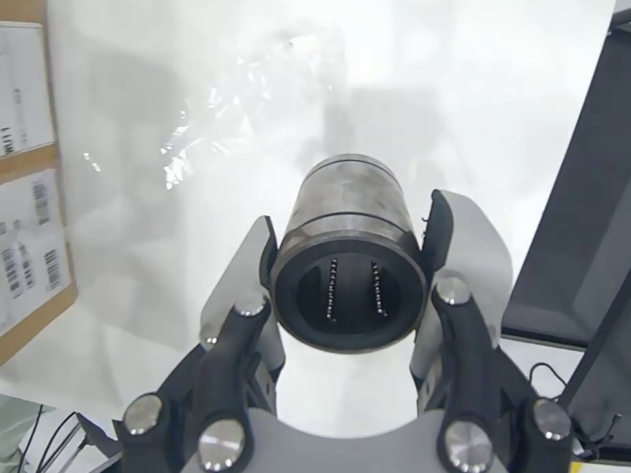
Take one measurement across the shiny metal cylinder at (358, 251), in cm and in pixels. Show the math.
Physical size ≈ 4.4 cm
Opposite edges: (271, 271), (415, 239)
Size in the image = √((415 - 271)² + (271 - 239)²) = 148 px
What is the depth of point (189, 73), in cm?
19.7
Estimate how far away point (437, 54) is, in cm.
18.3
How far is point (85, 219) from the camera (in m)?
0.24
